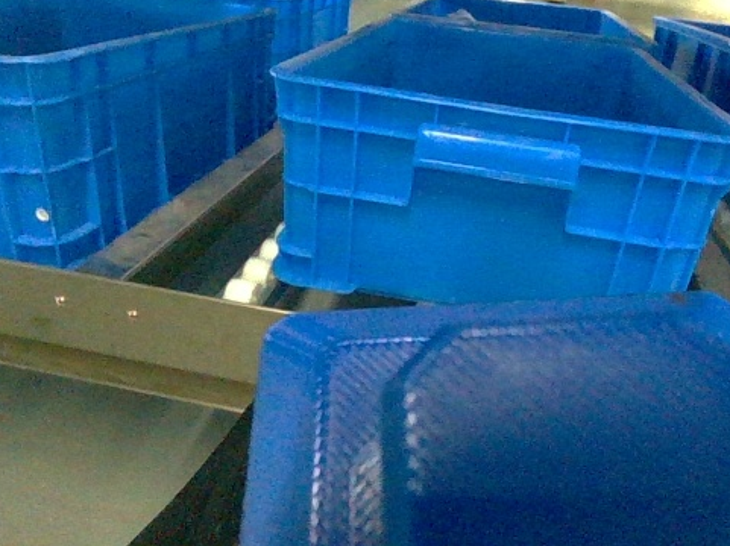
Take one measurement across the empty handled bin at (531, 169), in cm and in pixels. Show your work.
True span: about 29.4 cm
Edges: (286, 145), (727, 189)
Apparent span = sqrt((727 - 286)^2 + (189 - 145)^2) = 443 px
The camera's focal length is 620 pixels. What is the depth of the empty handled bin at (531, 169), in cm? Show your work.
Distance = focal length * true span / apparent span = 620 * 29.4 / 443 = 41.1 cm
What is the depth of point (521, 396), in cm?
7.5
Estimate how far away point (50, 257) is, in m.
0.451
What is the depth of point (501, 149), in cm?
38.8
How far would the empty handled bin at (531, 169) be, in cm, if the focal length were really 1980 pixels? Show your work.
Distance = focal length * true span / apparent span = 1980 * 29.4 / 443 = 131.4 cm
